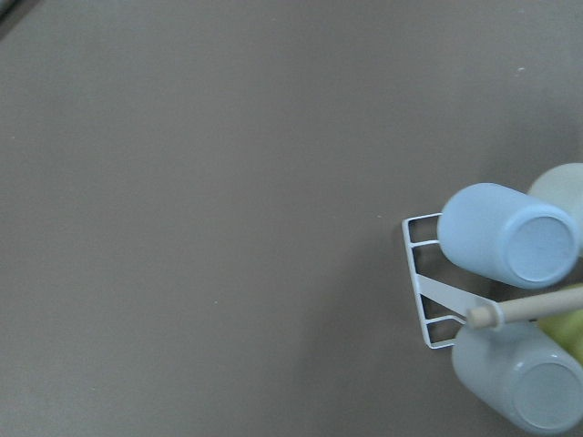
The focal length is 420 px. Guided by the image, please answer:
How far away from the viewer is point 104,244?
36.0 centimetres

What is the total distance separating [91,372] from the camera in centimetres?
35.5

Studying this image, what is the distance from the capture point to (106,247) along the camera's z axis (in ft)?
1.180

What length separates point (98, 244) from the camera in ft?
1.181

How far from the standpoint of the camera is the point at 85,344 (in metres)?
0.356

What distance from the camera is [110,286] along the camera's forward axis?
0.358m

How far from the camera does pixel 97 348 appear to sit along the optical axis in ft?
1.167

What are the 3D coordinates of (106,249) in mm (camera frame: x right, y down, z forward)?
(-158, 25, 360)

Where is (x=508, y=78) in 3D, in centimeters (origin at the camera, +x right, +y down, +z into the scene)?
(18.8, -12.4, 36.7)

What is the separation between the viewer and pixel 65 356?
356 mm

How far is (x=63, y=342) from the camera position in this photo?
1.170 feet
